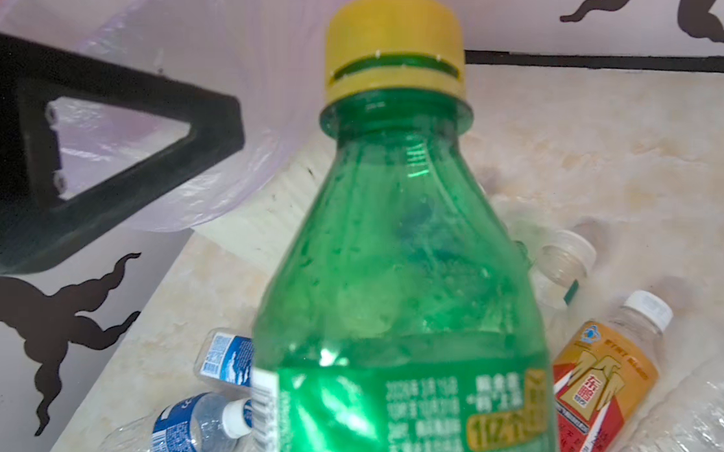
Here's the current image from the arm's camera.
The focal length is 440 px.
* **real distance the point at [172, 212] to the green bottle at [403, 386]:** 28.4 cm
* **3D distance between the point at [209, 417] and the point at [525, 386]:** 41.3 cm
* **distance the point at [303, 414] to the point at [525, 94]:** 49.7 cm
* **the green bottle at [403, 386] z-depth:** 5.9 cm
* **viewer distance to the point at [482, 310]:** 6.5 cm
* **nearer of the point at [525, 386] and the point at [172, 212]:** the point at [525, 386]
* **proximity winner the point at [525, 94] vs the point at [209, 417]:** the point at [209, 417]
